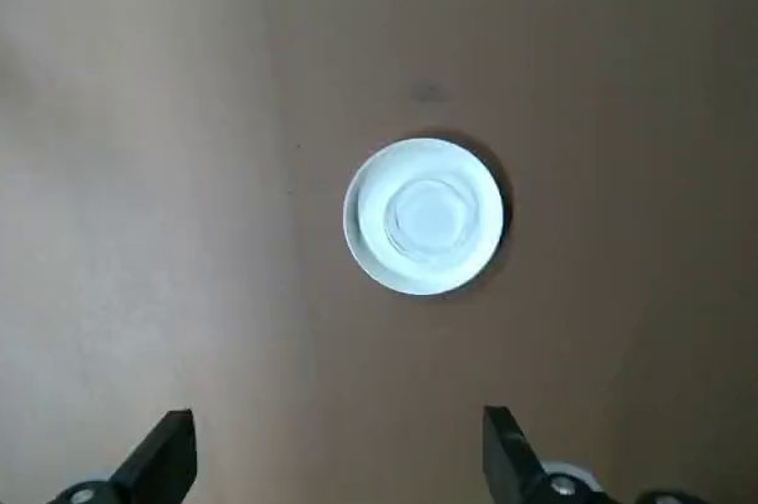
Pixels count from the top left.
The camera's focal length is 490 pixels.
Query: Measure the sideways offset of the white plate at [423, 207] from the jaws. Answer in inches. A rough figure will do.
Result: Right 3 inches
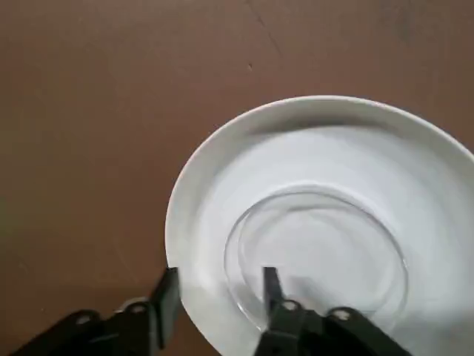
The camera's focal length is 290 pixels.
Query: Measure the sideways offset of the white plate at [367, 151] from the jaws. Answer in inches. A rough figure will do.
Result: Right 3 inches
